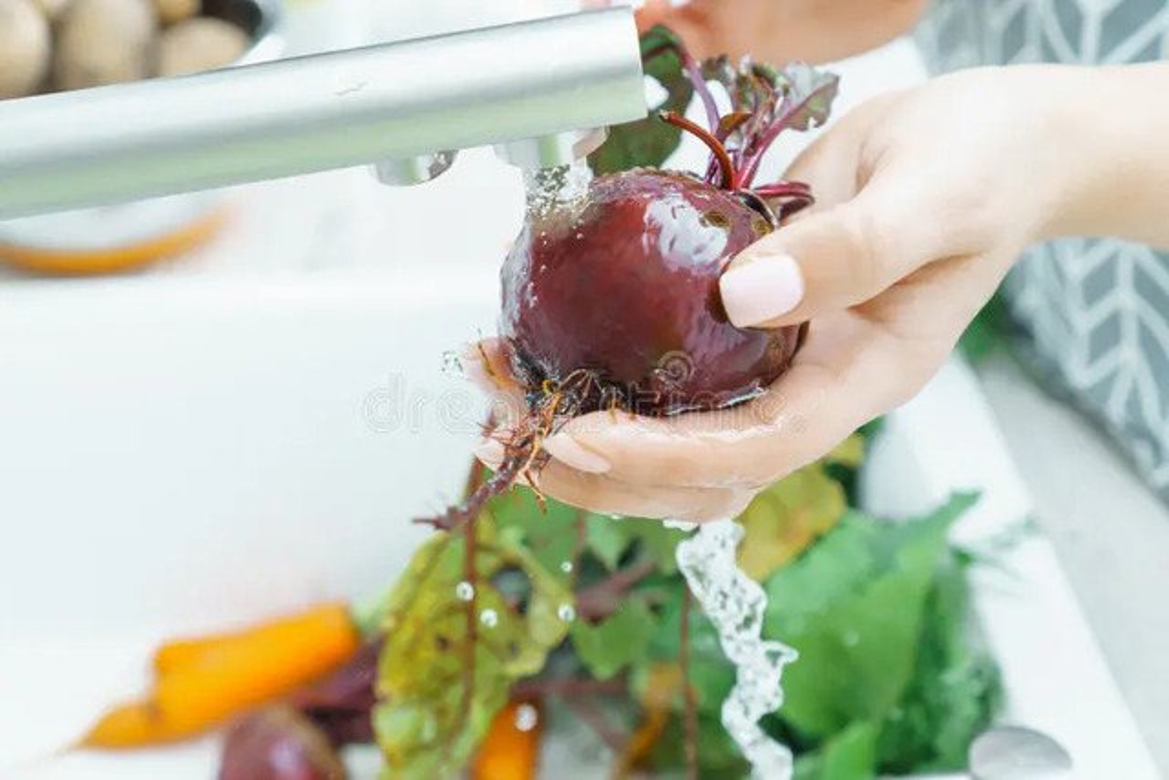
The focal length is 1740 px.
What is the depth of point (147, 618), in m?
0.82
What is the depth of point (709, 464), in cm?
50.0
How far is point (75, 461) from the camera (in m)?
0.79
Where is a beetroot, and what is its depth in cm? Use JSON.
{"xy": [651, 265], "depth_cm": 48.6}
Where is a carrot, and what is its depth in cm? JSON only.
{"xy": [227, 676], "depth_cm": 78.5}
